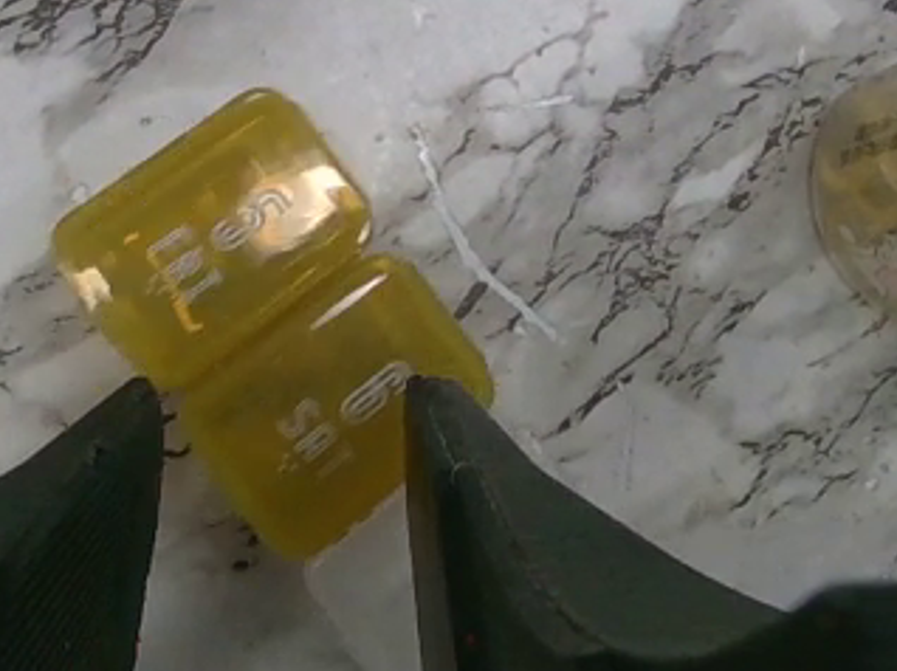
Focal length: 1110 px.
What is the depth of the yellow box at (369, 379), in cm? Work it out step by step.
Actual size ≈ 3.9 cm
Edges: (228, 492), (449, 316)
Size in the image = √((449 - 228)² + (492 - 316)²) = 283 px
Depth = focal length × actual size / size in the image = 1110 × 3.9 / 283 = 15.3 cm
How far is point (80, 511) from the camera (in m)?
0.098
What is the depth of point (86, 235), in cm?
14.7
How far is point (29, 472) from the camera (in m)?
0.107
